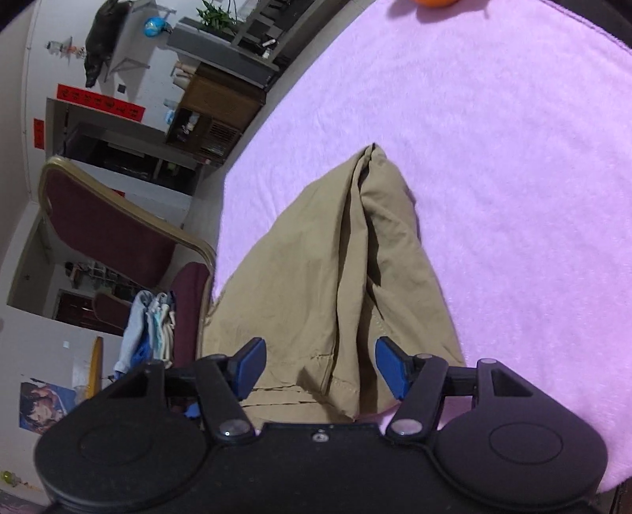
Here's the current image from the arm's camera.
(1) Range to the spot at [222, 225]? [inches] Digits only.
Solution: 23.1
(2) In this image, is the blanket at [493, 150] over 9 inches away from the camera? Answer yes or no.
Solution: no
(3) Tell me if the spot at [465, 69] is nearer to the camera than 20 inches. Answer yes or no.
Solution: yes
(4) Tell me whether the spot at [542, 129] is closer to the camera than the spot at [410, 370]. Answer yes or no.
Solution: no
(5) From the camera, how far is the spot at [290, 146]? [inches] Digits only.
Solution: 16.3
(6) Camera-to-spot at [368, 63] range? [inches] Digits only.
Solution: 11.9
(7) Please report the distance between the lens and the spot at [247, 159]. [inches] Digits only.
Solution: 22.4
